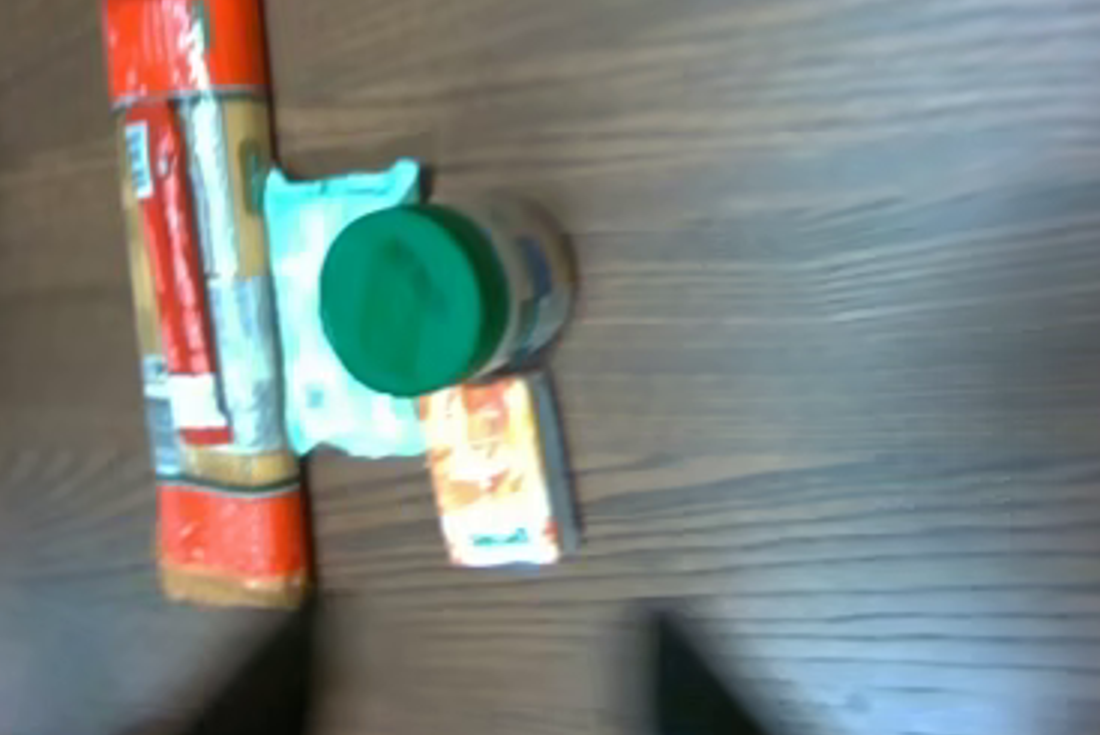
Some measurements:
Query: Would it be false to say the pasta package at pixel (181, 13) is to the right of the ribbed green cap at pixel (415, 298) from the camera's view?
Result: Yes
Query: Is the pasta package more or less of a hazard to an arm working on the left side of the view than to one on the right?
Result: More
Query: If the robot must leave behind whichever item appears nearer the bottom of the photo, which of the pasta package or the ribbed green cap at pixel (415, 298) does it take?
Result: The pasta package
